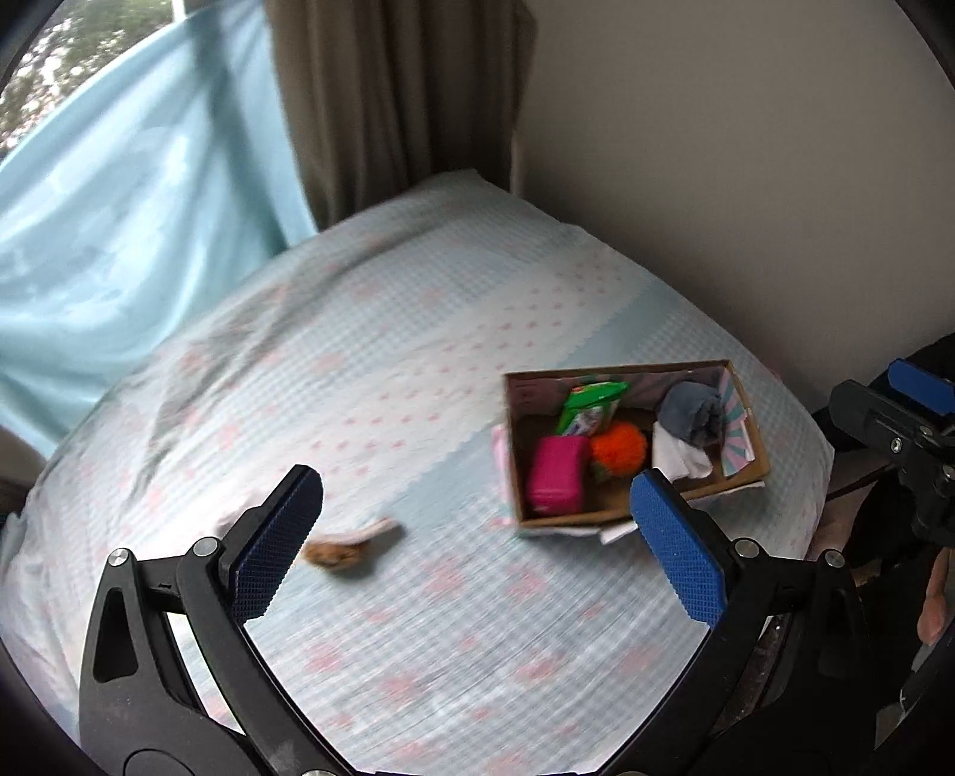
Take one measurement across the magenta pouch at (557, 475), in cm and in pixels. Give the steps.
Real size ≈ 6.1 cm
Opposite edges: (529, 472), (584, 479)
Size in pixels = √((584 − 529)² + (479 − 472)²) = 55 px
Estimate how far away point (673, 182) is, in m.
0.617
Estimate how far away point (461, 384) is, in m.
0.529
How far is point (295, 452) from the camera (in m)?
0.472
